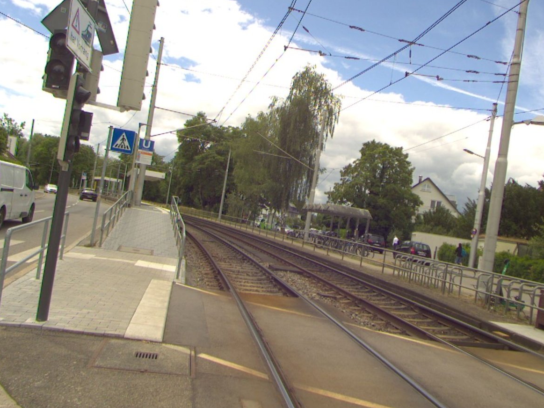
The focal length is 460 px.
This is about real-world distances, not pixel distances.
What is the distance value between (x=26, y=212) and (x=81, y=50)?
1306 cm

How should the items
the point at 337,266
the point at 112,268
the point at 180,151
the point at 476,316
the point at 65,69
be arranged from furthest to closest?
the point at 180,151, the point at 337,266, the point at 476,316, the point at 112,268, the point at 65,69

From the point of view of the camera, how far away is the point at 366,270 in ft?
56.9

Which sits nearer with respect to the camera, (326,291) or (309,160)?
(326,291)

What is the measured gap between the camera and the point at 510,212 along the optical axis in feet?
143

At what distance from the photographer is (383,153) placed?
186 feet

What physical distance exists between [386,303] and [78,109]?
30.5 ft

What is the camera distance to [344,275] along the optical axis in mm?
16364

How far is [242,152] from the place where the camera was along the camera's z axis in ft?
177

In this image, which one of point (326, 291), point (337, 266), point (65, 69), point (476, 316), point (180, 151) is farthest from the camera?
point (180, 151)

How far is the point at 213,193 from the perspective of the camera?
70.0 meters

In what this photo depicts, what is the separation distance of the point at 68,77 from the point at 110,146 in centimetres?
806

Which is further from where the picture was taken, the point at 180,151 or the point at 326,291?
the point at 180,151

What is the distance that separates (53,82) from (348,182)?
56.5 meters

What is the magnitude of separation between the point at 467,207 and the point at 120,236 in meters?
39.3

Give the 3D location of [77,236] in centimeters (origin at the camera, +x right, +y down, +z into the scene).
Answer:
(-613, 98, 1489)

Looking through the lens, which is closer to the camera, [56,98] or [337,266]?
[56,98]

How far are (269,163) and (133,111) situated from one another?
36.1 meters

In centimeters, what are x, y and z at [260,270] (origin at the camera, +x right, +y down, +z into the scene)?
(-34, 200, 1454)

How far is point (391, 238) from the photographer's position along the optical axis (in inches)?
2045

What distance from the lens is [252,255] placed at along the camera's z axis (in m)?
18.9

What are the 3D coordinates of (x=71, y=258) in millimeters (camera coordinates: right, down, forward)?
(-4167, 1102, 9800)

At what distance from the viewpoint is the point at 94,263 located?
9.59 m
